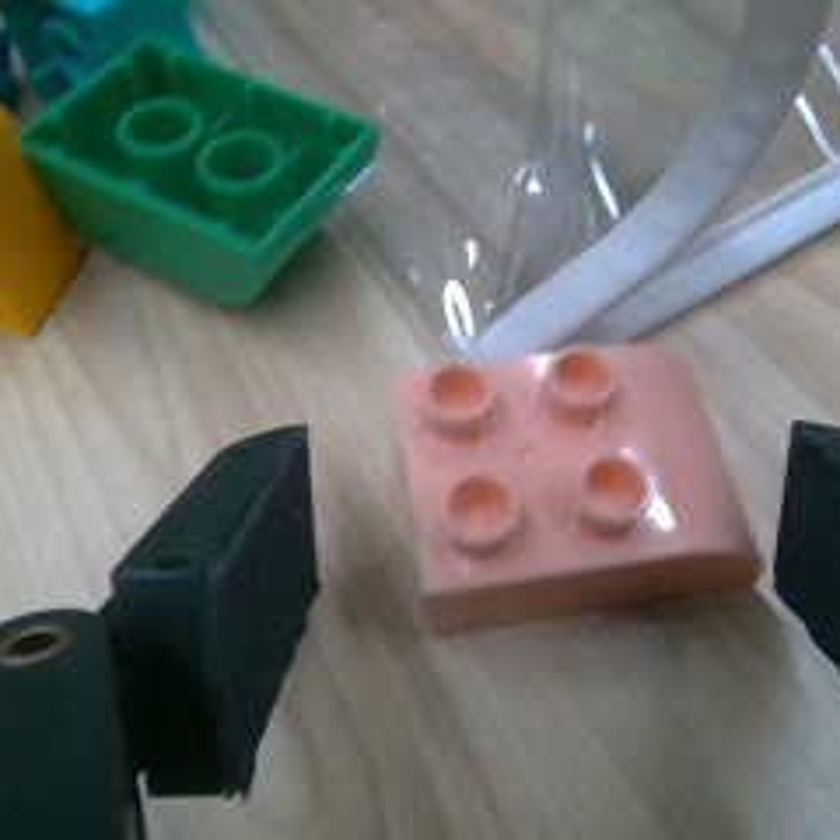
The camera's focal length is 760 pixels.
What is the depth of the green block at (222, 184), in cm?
12.0
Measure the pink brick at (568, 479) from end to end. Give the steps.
Physical size ~ 4.1 cm
Endpoints: (415, 504), (720, 456)
Size in the image = sqrt((720 - 415)**2 + (504 - 456)**2) = 309 px
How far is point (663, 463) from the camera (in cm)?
9.8
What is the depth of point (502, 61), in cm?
16.9
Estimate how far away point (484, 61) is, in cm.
16.9
